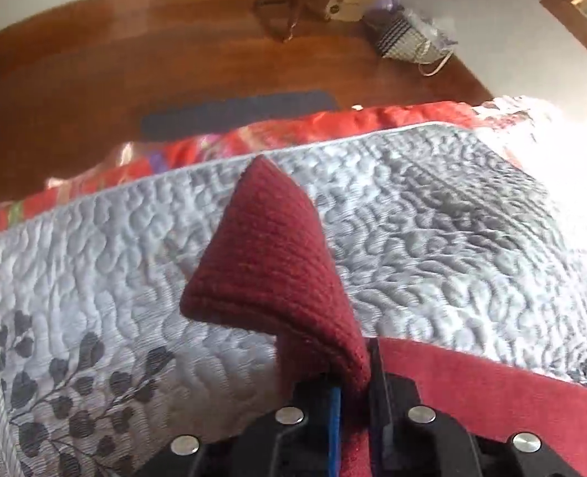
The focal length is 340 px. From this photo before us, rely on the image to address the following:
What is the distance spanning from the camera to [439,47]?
1.583 meters

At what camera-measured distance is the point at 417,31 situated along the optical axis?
5.044ft

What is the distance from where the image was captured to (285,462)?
61 millimetres

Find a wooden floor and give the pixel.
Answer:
(49,67)

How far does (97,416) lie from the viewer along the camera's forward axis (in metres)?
0.188

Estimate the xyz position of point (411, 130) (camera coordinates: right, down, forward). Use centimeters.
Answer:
(16.8, -16.1, 46.0)

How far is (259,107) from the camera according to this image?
1301 millimetres

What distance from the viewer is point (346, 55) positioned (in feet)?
5.357

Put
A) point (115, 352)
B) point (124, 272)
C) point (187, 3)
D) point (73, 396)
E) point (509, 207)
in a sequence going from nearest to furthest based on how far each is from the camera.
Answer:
point (73, 396) → point (115, 352) → point (124, 272) → point (509, 207) → point (187, 3)

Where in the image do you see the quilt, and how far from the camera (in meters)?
(104, 284), 0.254 meters

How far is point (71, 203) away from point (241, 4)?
1.897m

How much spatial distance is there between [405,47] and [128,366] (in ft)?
6.474

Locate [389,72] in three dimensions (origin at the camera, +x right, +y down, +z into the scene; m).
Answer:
(0.496, -0.926, 1.671)

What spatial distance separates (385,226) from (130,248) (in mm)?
248

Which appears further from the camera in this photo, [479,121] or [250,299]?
[479,121]

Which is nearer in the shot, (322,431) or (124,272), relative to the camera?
(322,431)

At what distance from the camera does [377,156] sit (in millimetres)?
414

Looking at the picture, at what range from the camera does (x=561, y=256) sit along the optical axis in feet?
0.896

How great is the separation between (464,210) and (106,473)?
0.407 m
